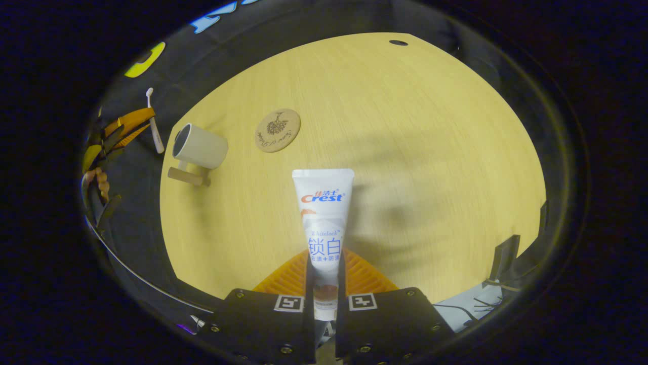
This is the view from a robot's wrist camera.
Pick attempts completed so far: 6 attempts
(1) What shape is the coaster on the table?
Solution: Round and flat
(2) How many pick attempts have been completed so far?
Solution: So far, 6 attempts have been completed.
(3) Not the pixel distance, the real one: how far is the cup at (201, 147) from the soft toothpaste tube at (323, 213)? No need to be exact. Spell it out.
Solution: thirty centimetres
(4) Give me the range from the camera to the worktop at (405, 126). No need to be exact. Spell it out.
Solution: twenty-one centimetres
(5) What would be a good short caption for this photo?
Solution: Gripper with toothpaste above a table
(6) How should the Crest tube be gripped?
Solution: Gently, without squeezing it hard
